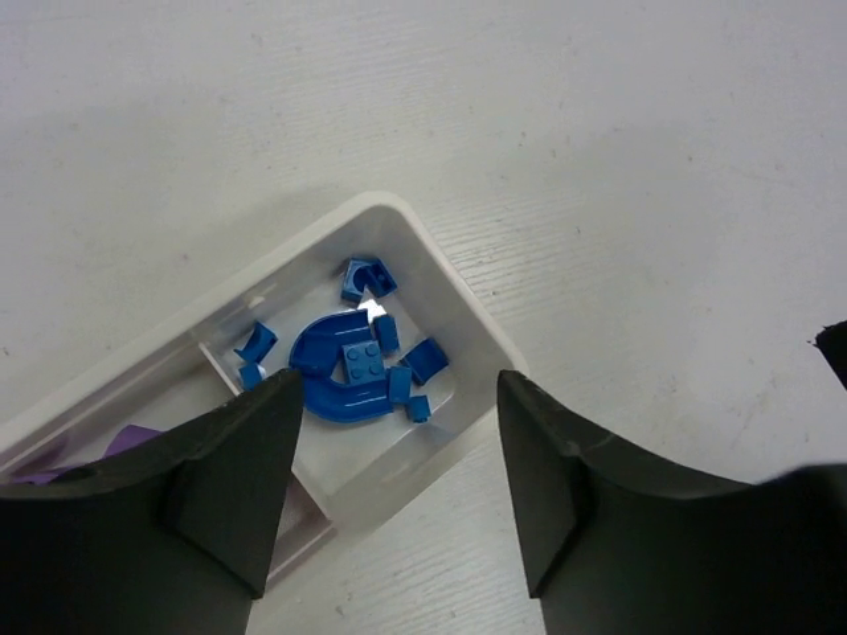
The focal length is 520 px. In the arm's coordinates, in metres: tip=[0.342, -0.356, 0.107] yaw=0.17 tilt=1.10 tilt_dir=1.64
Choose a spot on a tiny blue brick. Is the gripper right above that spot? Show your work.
Tiny blue brick: pixel (363, 357)
Spot straight below the gripper: (379, 397)
Gap right in the picture ≈ -0.007 m
Gap up in the picture ≈ 0.016 m
Picture right, in the arm's axes = (cos(yaw), sin(yaw)) = (cos(0.17), sin(0.17)) = (0.986, 0.169)
Picture up, in the arm's axes = (-sin(yaw), cos(yaw)) = (-0.169, 0.986)
Move = gap right × picture right + gap up × picture up = -0.007 × (0.986, 0.169) + 0.016 × (-0.169, 0.986) = (-0.010, 0.015) m
Target = tip + move = (0.342, -0.356) + (-0.010, 0.015) = (0.332, -0.341) m
Distance to move = √((-0.010)² + 0.015²) = 0.018 m
Lined up (within 0.02 m)? 0.018 < 0.02, so yes
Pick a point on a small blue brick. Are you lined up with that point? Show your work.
Small blue brick: pixel (384, 324)
Spot straight below the gripper: (379, 397)
Gap right in the picture ≈ 0.002 m
Gap up in the picture ≈ 0.032 m
Picture right, in the arm's axes = (cos(yaw), sin(yaw)) = (cos(0.17), sin(0.17)) = (0.986, 0.169)
Picture up, in the arm's axes = (-sin(yaw), cos(yaw)) = (-0.169, 0.986)
Move = gap right × picture right + gap up × picture up = 0.002 × (0.986, 0.169) + 0.032 × (-0.169, 0.986) = (-0.003, 0.032) m
Target = tip + move = (0.342, -0.356) + (-0.003, 0.032) = (0.339, -0.324) m
Distance to move = √((-0.003)² + 0.032²) = 0.032 m
Lined up (within 0.02 m)? 0.032 ≥ 0.02, so no
